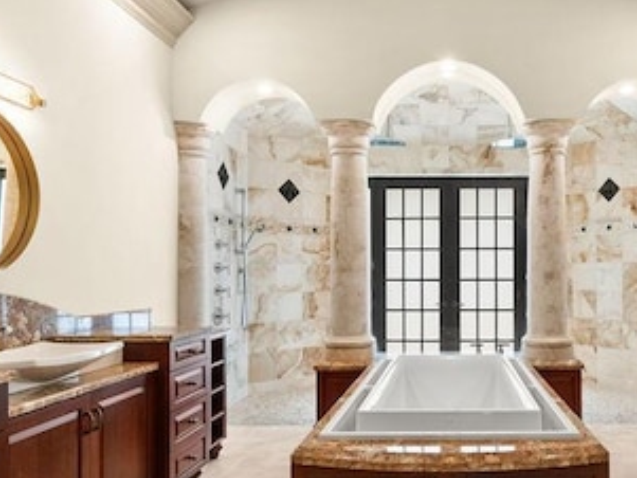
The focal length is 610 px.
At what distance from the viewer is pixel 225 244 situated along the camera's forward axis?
6229 mm

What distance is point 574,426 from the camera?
226 centimetres

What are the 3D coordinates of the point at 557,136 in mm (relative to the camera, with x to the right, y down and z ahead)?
(1727, -743, 4195)

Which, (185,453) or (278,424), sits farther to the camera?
(278,424)

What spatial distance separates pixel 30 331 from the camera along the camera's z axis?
328 centimetres

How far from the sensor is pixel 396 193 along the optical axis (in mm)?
6803

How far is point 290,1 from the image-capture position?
15.0ft

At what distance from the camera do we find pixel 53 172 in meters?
3.54

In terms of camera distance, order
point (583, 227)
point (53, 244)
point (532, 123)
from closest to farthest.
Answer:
point (53, 244) → point (532, 123) → point (583, 227)

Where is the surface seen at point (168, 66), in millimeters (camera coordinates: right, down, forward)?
(-995, -1208, 4758)

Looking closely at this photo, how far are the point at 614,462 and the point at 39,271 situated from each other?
3427 millimetres

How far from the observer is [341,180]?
4.60 metres

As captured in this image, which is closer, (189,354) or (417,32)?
(189,354)

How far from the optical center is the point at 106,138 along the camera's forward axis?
399 cm

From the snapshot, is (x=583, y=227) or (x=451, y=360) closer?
(x=451, y=360)

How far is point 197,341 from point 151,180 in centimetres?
125

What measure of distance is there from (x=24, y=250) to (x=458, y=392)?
2.52 m

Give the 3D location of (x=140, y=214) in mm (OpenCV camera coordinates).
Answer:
(-1082, -142, 4300)

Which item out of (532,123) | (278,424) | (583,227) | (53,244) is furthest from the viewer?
(583,227)

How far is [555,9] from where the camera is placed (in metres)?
4.15

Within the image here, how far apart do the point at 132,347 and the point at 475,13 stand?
3078 millimetres

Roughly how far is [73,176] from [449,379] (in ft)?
8.18

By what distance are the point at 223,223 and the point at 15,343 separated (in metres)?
3.16
